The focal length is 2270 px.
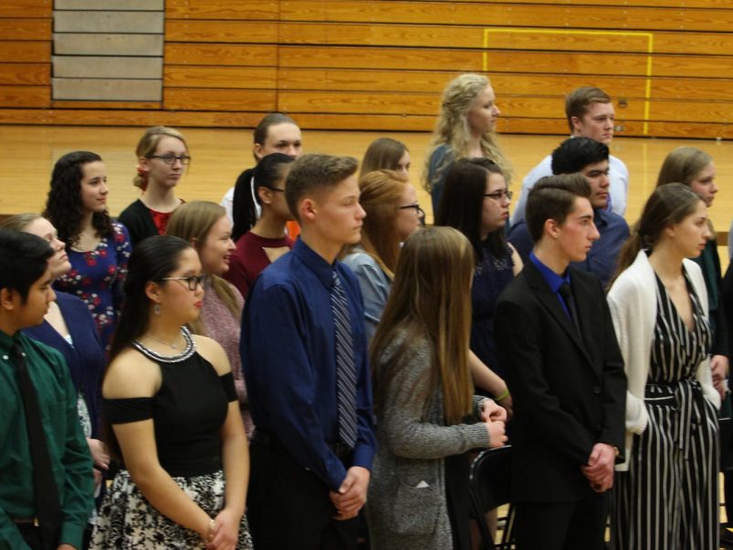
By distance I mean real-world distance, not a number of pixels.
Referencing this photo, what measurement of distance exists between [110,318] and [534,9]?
18365 millimetres

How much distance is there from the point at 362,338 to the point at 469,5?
20.3 metres

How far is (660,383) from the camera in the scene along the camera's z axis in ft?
22.4

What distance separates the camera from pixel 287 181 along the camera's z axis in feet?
19.3

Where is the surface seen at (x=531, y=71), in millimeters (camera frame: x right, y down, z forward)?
(1893, -2333, 25949)

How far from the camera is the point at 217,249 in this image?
655cm

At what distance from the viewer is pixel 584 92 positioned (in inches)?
422

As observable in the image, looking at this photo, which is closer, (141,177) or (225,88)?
(141,177)

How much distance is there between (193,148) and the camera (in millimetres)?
22490

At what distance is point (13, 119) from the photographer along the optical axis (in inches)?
1011

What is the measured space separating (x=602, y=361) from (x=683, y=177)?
7.37 feet

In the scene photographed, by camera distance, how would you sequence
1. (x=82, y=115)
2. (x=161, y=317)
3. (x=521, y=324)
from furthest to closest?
(x=82, y=115) > (x=521, y=324) > (x=161, y=317)

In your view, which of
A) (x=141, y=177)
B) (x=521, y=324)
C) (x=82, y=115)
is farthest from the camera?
(x=82, y=115)

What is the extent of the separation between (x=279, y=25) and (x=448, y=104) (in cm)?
1569

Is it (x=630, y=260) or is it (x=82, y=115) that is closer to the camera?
(x=630, y=260)

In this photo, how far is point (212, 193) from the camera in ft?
53.9

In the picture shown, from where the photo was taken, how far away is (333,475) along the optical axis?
543 centimetres

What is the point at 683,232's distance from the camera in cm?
685

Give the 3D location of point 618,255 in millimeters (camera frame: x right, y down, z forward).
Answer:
(848, -66, 7622)

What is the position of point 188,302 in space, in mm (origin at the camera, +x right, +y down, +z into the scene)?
(-415, 65, 5275)

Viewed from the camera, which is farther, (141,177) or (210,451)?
(141,177)

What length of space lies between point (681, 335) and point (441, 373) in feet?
3.44

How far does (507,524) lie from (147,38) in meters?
19.5
